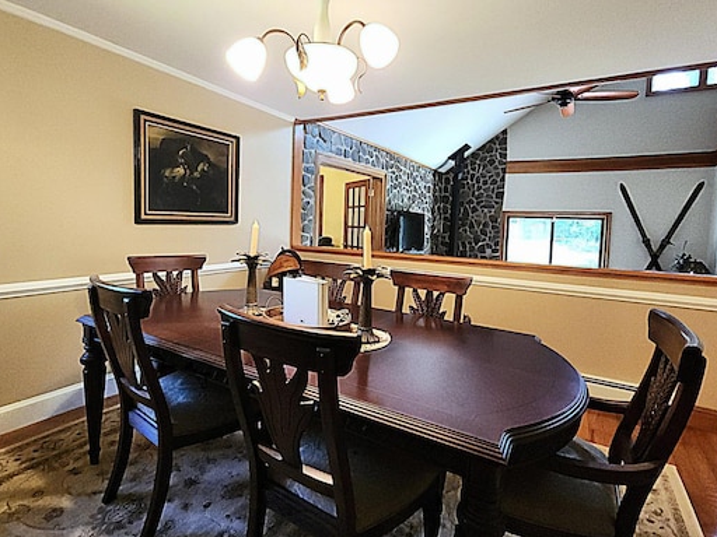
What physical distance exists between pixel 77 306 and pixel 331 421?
2317 millimetres

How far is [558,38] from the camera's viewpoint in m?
2.25

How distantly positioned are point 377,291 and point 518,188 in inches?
200

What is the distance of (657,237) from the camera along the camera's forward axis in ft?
22.2

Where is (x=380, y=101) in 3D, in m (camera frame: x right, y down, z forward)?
(0.19, -1.45, 3.55)

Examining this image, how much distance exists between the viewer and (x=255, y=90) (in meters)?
3.37

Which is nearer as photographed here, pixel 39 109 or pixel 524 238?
pixel 39 109

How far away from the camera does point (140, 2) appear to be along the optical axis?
205 cm

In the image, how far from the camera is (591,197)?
7.16m

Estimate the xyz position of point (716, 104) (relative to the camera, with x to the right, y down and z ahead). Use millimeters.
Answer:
(5531, -2547, 6237)

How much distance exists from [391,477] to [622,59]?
2718 millimetres

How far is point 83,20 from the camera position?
90.4 inches

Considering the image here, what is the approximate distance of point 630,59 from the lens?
248 cm

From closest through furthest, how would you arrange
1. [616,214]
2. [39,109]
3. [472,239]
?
[39,109]
[616,214]
[472,239]

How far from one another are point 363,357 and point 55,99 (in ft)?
7.69

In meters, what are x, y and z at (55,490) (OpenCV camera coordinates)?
(-1.32, 0.96, 1.92)

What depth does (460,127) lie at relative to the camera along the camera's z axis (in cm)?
648

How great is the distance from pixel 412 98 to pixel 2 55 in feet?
8.66

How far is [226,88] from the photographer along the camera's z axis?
3367 mm

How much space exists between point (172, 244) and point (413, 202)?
4645 mm

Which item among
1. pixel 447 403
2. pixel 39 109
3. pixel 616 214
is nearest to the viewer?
pixel 447 403

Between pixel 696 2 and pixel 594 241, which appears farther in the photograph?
pixel 594 241
